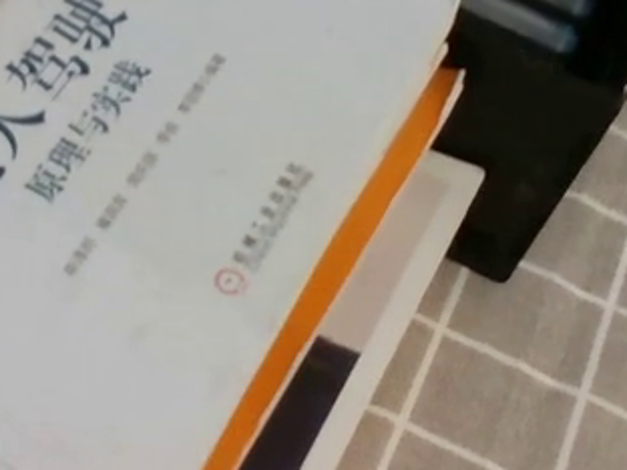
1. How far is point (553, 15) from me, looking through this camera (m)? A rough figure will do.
Maybe 0.51 metres.
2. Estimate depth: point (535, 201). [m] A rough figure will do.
0.39 metres, roughly.
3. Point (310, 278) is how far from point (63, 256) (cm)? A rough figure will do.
Roughly 6 centimetres.
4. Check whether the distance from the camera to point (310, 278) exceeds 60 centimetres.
no
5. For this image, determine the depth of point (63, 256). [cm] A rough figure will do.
Around 26 centimetres.
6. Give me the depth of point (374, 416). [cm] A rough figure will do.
38 centimetres, roughly.
